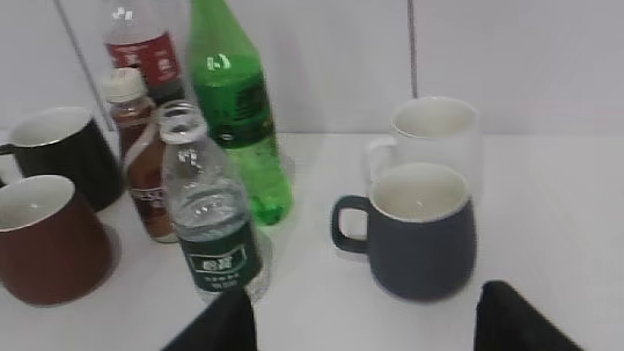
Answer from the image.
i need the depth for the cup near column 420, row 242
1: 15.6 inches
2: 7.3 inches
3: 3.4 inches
1
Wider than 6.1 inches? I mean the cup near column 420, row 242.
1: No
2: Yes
1
